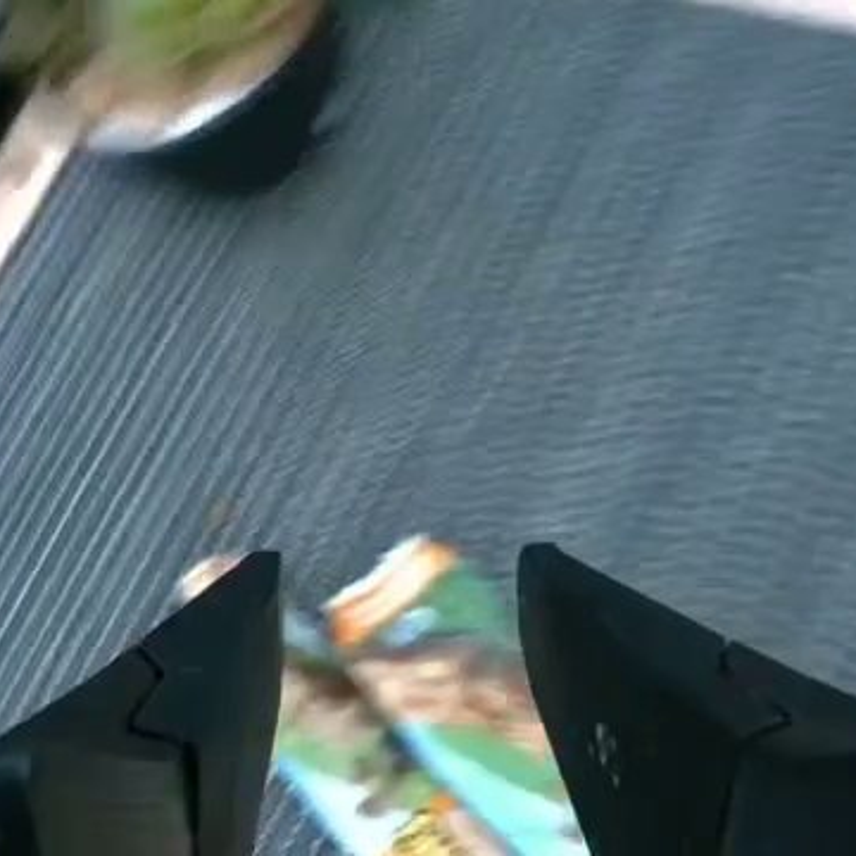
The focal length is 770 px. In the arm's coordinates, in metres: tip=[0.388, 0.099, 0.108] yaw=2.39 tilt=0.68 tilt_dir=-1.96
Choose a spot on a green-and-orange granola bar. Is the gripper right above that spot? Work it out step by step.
Green-and-orange granola bar: at (395, 678)
Where the gripper would land: (467, 609)
Offset right in the picture ≈ -0.019 m
Offset up in the picture ≈ -0.018 m
Picture right, in the arm's axes = (cos(yaw), sin(yaw)) = (cos(2.39), sin(2.39)) = (-0.731, 0.683)
Picture up, in the arm's axes = (-sin(yaw), cos(yaw)) = (-0.683, -0.731)
Move = offset right × picture right + offset up × picture up = -0.019 × (-0.731, 0.683) + (-0.018) × (-0.683, -0.731) = (0.026, 0.000) m
Goal = tip + move = (0.388, 0.099) + (0.026, 0.000) = (0.414, 0.099) m
Length of the move = √(0.026² + 0.000²) = 0.026 m
Lined up (within 0.02 m)? 0.026 ≥ 0.02, so no
